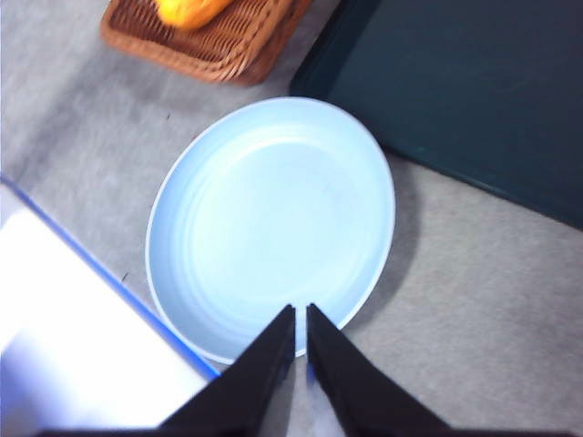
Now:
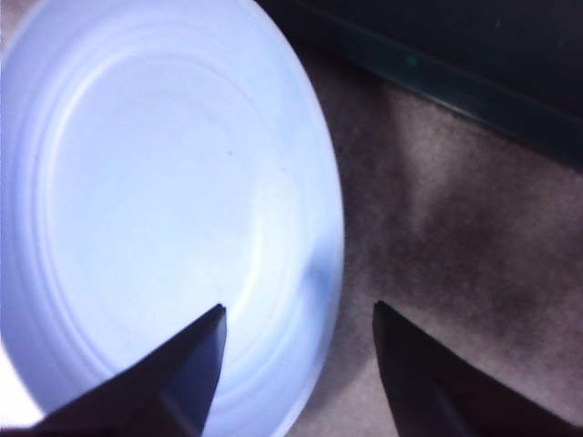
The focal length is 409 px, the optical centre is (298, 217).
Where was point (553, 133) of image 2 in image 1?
[483, 177]
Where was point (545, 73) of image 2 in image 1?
[478, 155]
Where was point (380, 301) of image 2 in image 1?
on the gripper
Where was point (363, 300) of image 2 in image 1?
[396, 258]
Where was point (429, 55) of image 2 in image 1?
[430, 147]
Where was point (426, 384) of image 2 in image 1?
on the gripper
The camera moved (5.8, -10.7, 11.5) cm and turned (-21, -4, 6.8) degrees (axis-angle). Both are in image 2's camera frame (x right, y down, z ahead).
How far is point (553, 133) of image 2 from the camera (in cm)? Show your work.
In image 1: (483, 177)
Lens distortion: small
Corrected for the turn = (483, 177) rotated by (21, 4, -6.8) degrees = (528, -21)
Disparity in y = -21 - 133 = -154 px
Pixels from centre = -21 - 217 = -238 px
Depth = (focal length × move down - pixels from centre × move ahead) / disparity = (409 × (-10.7) - (-238) × 11.5) / (-154) = (-4376.3 - (-2737)) / (-154) = -1639.3 / (-154) = 10.6 cm
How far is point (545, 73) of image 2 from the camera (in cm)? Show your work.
In image 1: (478, 155)
Lens distortion: small
Corrected for the turn = (478, 155) rotated by (21, 4, -6.8) degrees = (524, -50)
Disparity in y = -50 - 73 = -123 px
Pixels from centre = -50 - 217 = -267 px
Depth = (focal length × move down - pixels from centre × move ahead) / disparity = (409 × (-10.7) - (-267) × 11.5) / (-123) = (-4376.3 - (-3070.5)) / (-123) = -1305.8 / (-123) = 10.6 cm
